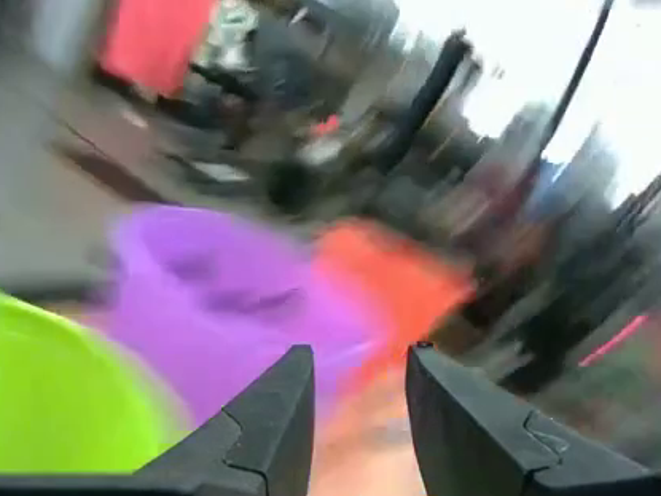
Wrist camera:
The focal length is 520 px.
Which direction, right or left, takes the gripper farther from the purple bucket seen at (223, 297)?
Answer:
Right.
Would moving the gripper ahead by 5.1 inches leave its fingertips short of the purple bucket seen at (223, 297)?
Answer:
Yes.
